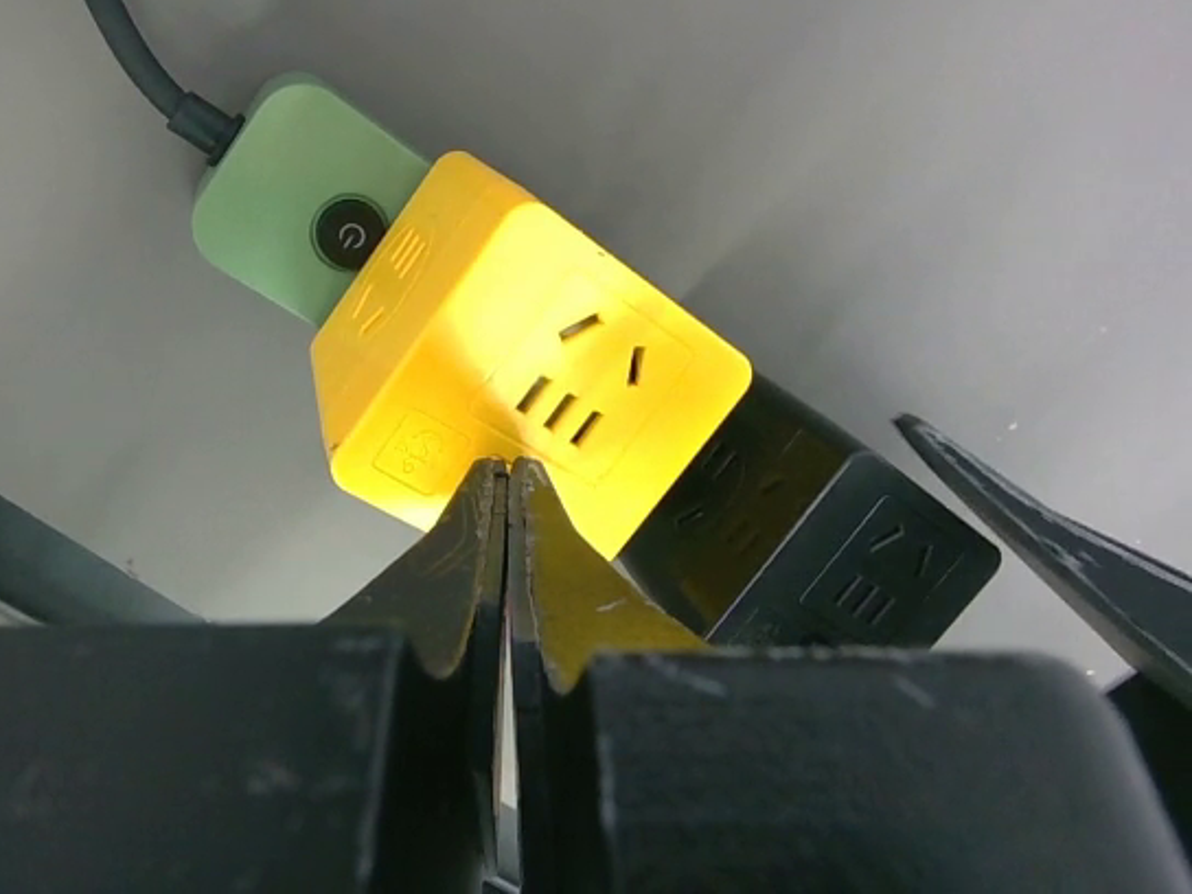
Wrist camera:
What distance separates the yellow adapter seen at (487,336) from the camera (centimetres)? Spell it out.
Fourteen centimetres
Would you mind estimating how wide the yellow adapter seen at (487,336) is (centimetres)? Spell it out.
Eight centimetres
